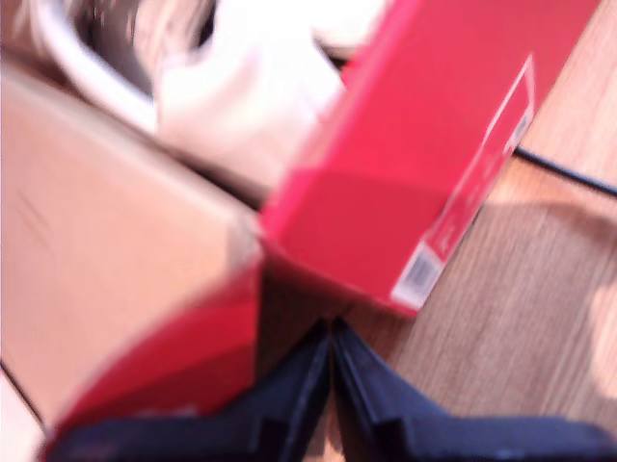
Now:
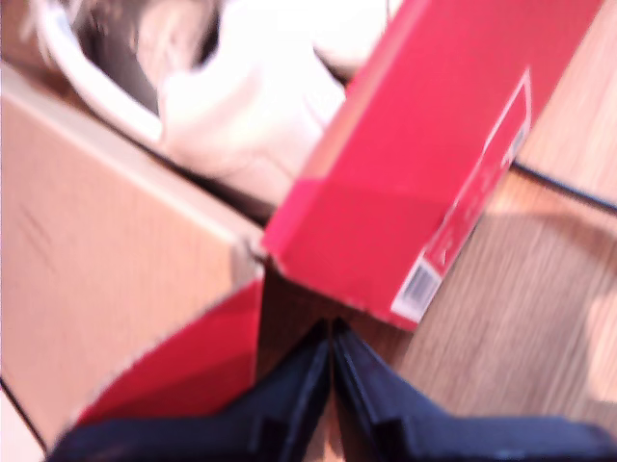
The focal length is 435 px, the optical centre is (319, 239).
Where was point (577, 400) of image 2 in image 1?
[582, 385]
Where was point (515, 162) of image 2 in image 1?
[518, 149]
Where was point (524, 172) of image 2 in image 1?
[528, 159]
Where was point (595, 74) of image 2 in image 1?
[599, 61]
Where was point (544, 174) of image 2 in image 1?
[547, 161]
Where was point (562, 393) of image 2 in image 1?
[566, 378]
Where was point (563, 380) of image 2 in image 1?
[567, 365]
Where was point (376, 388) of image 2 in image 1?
on the gripper
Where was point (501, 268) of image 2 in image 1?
[505, 253]
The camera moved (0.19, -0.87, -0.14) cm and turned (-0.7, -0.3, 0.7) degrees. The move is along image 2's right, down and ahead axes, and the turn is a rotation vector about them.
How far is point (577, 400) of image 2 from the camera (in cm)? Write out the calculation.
In image 1: (582, 385)
Lens distortion: small
Without the rotation = (582, 385) rotated by (0.7, 0.3, -0.7) degrees = (586, 376)
Disparity in y = 376 − 400 = -24 px
Pixels from centre = 376 − 239 = 137 px
Depth = (focal length × move down − pixels from centre × move ahead) ÷ disparity = (435 × (-0.87) − 137 × (-0.14)) ÷ (-24) = (-378.45 − (-19.18)) ÷ (-24) = -359.27 ÷ (-24) = 15.0 cm
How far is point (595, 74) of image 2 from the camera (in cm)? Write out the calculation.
In image 1: (599, 61)
Lens distortion: small
Without the rotation = (599, 61) rotated by (0.7, 0.3, -0.7) degrees = (601, 51)
Disparity in y = 51 − 74 = -23 px
Pixels from centre = 51 − 239 = -188 px
Depth = (focal length × move down − pixels from centre × move ahead) ÷ disparity = (435 × (-0.87) − (-188) × (-0.14)) ÷ (-23) = (-378.45 − 26.32) ÷ (-23) = -404.77 ÷ (-23) = 17.6 cm
